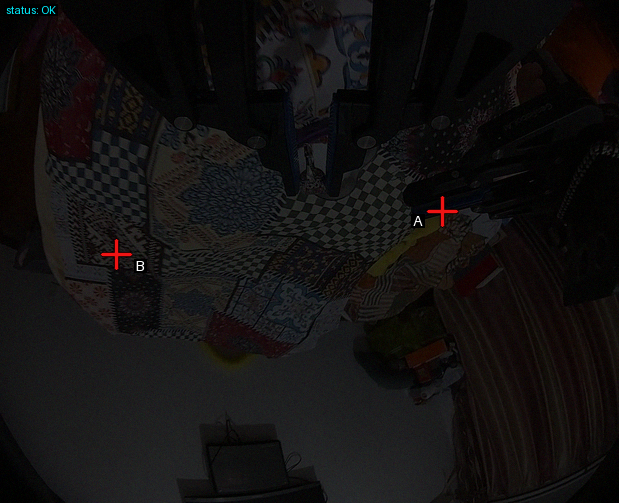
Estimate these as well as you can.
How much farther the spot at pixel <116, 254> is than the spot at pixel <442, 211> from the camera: 22.3cm.
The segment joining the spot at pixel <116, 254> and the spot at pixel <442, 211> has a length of 55.1cm.
